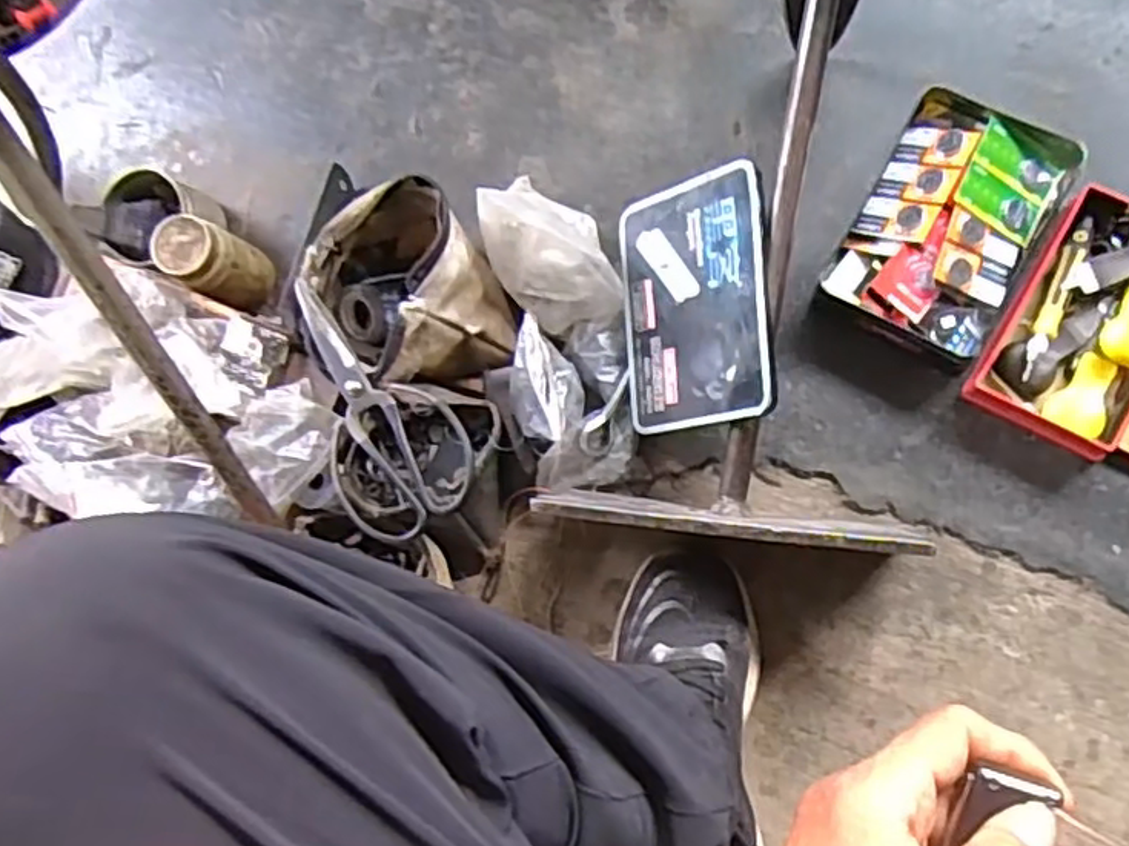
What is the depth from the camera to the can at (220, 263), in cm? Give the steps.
Opposite edges: (152, 232), (276, 293)
Physical span across the line of sight ≈ 10.4 cm
Span in the image = √((276 − 152)² + (293 − 232)²) = 138 px
Focal length ≈ 900 px
Depth = focal length × physical span / span in the image = 900 × 10.4 / 138 = 67.8 cm
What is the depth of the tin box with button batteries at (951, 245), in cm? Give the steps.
Opposite edges: (1014, 115), (890, 337)
Physical span across the line of sight ≈ 17.3 cm
Span in the image = √((1014 − 890)² + (337 − 115)²) = 254 px
Depth = focal length × physical span / span in the image = 900 × 17.3 / 254 = 61.3 cm
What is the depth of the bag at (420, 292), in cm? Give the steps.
Opposite edges: (297, 300), (512, 301)
Physical span across the line of sight ≈ 15.4 cm
Span in the image = √((512 − 297)² + (301 − 300)²) = 215 px
Depth = focal length × physical span / span in the image = 900 × 15.4 / 215 = 64.5 cm
